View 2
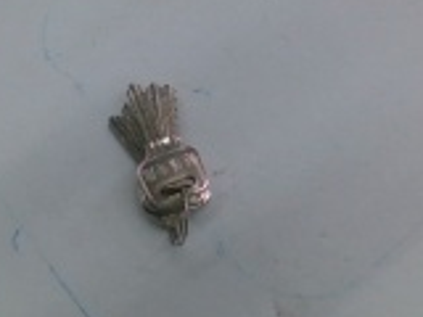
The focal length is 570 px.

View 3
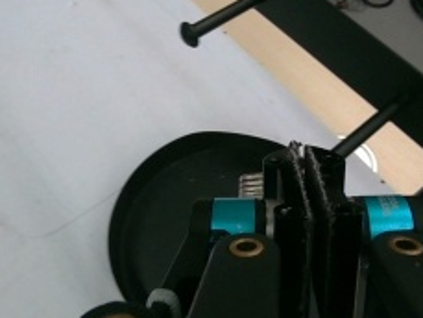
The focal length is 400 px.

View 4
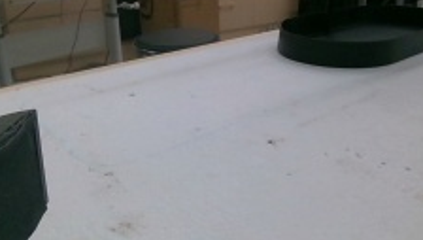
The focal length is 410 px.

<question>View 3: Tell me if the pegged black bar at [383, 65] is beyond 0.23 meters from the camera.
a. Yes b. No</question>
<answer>b</answer>
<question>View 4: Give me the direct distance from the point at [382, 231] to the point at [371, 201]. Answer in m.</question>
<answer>0.025 meters</answer>
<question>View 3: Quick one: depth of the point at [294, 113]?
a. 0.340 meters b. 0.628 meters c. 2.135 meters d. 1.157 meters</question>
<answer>a</answer>
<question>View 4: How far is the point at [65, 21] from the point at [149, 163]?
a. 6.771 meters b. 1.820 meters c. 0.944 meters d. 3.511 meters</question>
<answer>b</answer>
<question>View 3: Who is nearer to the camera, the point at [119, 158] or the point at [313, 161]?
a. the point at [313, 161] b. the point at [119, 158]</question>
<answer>a</answer>
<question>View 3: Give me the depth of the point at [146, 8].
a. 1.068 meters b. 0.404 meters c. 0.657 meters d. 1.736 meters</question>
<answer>b</answer>
